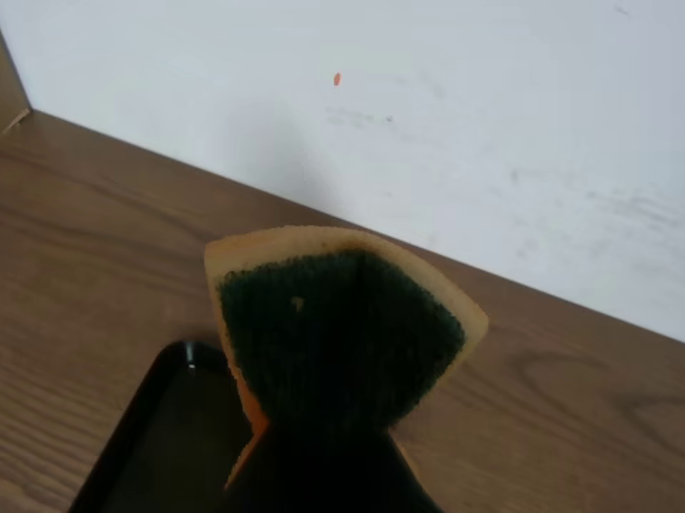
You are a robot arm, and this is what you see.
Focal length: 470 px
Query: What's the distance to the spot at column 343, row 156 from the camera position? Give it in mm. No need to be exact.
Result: 465
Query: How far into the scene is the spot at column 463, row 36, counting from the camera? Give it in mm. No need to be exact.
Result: 350
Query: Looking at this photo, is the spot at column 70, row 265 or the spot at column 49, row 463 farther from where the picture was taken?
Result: spot at column 70, row 265
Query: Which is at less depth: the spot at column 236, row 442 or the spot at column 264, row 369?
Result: spot at column 264, row 369
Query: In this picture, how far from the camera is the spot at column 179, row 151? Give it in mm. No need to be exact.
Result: 526
